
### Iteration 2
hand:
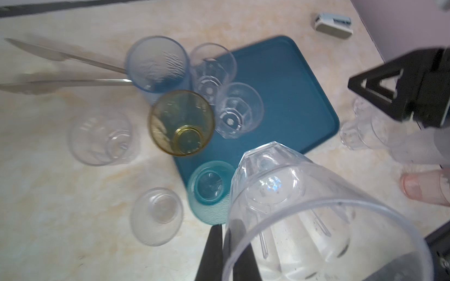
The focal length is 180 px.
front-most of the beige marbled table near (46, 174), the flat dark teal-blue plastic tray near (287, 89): beige marbled table

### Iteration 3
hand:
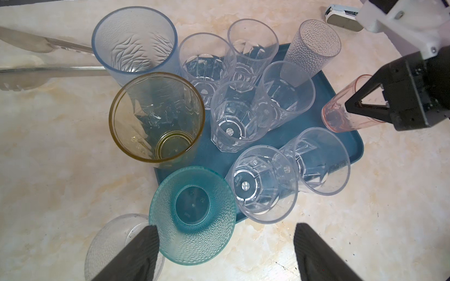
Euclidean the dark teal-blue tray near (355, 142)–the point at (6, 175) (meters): 0.571
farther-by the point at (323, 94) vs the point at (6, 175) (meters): 0.150
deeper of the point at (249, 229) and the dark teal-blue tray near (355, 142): dark teal-blue tray near (355, 142)
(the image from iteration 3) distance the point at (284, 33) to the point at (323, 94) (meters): 0.170
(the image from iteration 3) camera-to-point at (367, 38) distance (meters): 0.490
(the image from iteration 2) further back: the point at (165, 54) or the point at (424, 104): point at (165, 54)
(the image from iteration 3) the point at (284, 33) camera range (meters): 0.432
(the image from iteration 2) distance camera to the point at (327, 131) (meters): 0.433
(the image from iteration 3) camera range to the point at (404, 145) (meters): 0.400
